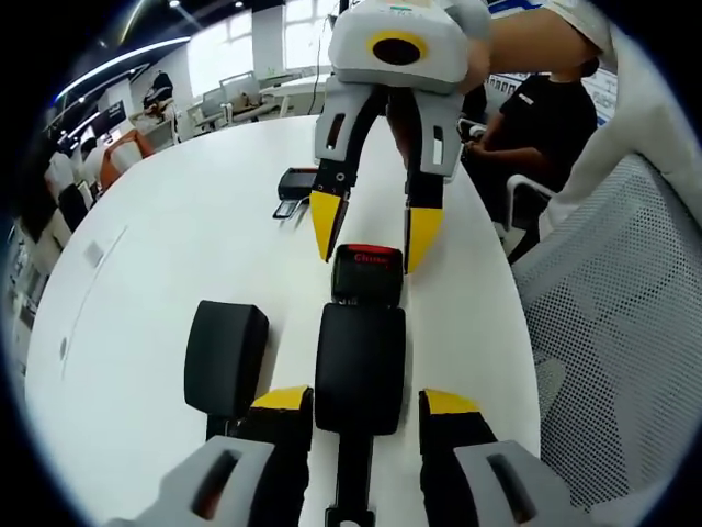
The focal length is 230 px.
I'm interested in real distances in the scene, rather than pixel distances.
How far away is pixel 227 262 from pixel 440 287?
0.190m

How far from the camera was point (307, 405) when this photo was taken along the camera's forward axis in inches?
3.80

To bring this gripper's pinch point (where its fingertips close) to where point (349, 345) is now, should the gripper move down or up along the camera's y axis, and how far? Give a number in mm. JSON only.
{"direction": "up", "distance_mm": 23}

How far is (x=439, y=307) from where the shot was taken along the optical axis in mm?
171

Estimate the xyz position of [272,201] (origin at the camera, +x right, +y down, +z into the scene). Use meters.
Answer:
(-0.102, -0.090, 0.245)

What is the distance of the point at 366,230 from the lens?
0.716 feet

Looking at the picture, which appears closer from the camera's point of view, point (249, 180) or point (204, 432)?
point (204, 432)

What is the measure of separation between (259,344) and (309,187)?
0.545 ft

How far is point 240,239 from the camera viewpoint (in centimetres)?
20.8

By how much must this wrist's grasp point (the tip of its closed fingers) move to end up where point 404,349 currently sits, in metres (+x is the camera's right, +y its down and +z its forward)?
(0.020, -0.020, 0.007)

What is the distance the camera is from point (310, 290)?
0.580 ft

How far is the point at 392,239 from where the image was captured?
0.212 m

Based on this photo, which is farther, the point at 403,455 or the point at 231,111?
the point at 231,111

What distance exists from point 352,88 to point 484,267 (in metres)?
0.187

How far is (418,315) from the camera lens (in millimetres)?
167

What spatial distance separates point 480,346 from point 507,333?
0.099 feet

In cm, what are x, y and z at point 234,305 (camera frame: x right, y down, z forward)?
(-8.2, 1.7, 13.4)

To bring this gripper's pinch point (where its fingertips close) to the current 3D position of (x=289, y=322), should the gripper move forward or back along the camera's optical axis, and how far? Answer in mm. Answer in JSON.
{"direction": "forward", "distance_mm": 45}

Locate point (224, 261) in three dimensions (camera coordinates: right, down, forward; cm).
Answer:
(-12.8, -1.6, 19.1)

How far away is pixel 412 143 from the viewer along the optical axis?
5.50 inches

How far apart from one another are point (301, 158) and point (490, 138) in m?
0.795

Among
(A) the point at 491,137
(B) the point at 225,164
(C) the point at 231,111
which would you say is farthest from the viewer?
(C) the point at 231,111

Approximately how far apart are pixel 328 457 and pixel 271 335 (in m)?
0.092

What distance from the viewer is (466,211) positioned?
0.810 feet

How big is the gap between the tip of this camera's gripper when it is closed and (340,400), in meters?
0.016

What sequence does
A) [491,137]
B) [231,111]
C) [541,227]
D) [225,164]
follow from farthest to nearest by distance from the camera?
[231,111] > [491,137] > [225,164] > [541,227]

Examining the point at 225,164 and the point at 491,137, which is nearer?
the point at 225,164
